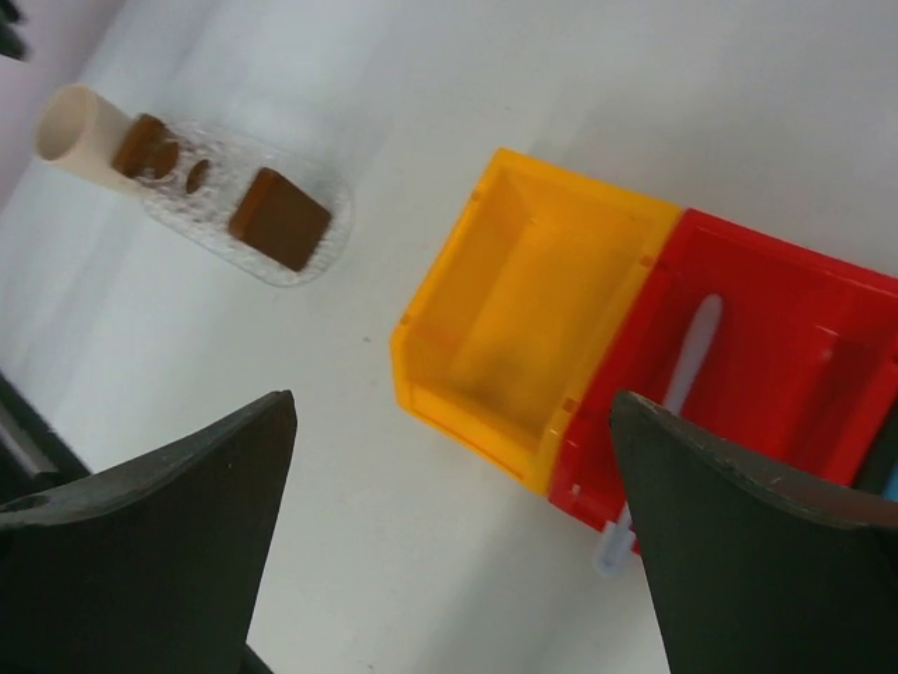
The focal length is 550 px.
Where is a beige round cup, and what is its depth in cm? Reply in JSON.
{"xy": [76, 127], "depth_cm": 51.7}
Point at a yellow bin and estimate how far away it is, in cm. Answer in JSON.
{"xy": [503, 336], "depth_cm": 39.5}
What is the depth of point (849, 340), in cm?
30.4
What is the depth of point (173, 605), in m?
0.085
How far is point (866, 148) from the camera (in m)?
0.337
